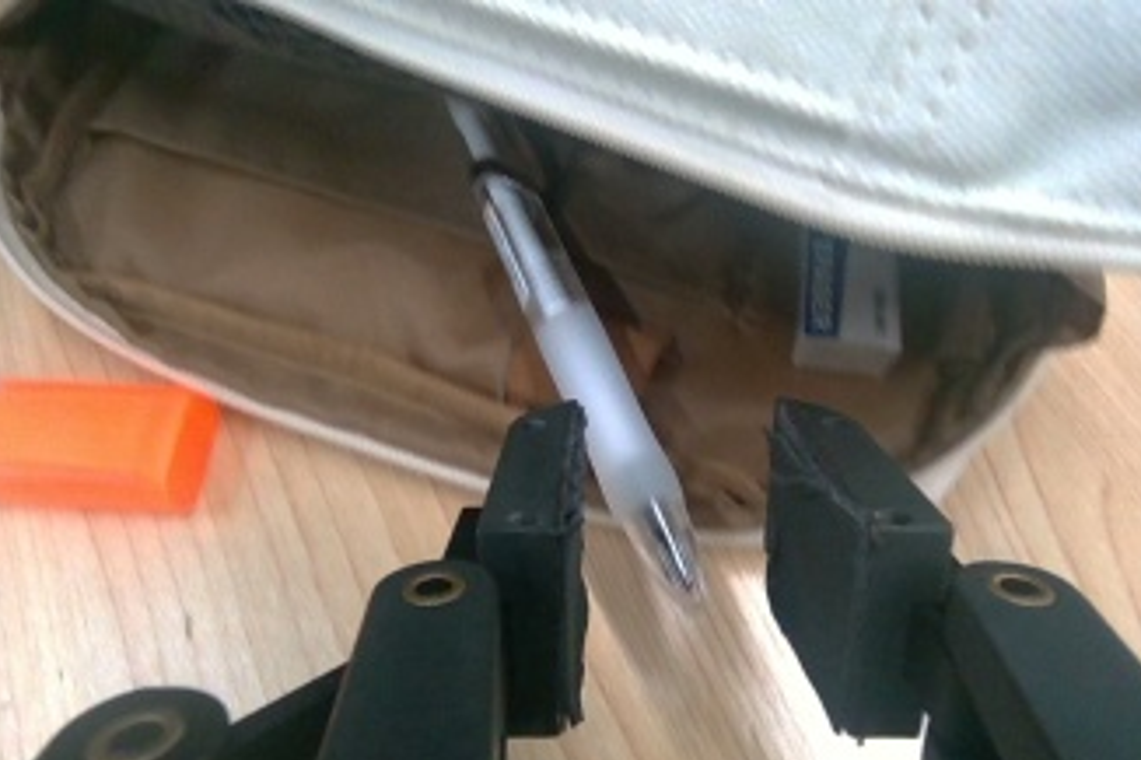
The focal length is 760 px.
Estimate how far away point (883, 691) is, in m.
0.08
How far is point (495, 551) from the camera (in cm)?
7.2
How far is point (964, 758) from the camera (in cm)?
6.8
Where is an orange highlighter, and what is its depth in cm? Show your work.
Position in the image: (12, 443)
Edge pixels: (40, 502), (46, 383)
Size in the image = √((46 − 40)² + (502 − 383)²) = 119 px
Real size ≈ 2.3 cm
Depth = focal length × real size ÷ size in the image = 760 × 2.3 ÷ 119 = 14.7 cm
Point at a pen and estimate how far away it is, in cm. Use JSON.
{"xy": [631, 464], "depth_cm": 9.7}
